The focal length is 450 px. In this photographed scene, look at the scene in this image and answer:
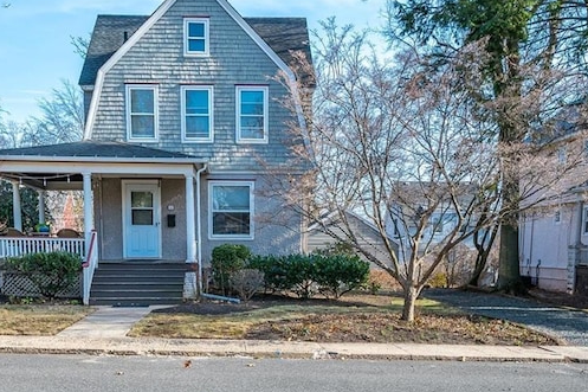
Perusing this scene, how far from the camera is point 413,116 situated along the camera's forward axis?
8.32 metres

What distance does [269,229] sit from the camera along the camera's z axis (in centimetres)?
1479

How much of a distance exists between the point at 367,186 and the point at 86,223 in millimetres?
7894

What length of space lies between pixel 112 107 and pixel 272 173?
251 inches

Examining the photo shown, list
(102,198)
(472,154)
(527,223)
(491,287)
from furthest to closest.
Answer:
(527,223) → (491,287) → (102,198) → (472,154)

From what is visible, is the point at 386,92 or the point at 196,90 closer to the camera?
the point at 386,92

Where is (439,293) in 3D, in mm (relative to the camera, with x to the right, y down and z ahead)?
(5432, 3628, 16743)

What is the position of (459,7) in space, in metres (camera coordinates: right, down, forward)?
(4.04, -4.59, 11.08)

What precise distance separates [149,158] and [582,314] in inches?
465

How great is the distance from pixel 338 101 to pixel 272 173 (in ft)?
13.2

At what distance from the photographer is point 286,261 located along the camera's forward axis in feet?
42.8

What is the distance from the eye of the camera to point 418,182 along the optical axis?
8.86 m

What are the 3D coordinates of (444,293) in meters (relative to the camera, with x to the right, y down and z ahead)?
(5.62, 3.63, 16.78)

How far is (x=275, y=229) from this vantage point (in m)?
14.8

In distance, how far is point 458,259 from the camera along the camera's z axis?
20.9 m

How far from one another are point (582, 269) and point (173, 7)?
57.7 ft

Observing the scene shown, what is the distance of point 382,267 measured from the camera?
8841 millimetres

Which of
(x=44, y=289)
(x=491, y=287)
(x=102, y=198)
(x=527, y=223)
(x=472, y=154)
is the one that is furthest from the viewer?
(x=527, y=223)

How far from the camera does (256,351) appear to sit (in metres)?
7.08

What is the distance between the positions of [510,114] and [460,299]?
7661mm

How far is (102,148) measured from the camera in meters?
13.2

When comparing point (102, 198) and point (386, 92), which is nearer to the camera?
point (386, 92)

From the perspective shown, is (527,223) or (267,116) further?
(527,223)
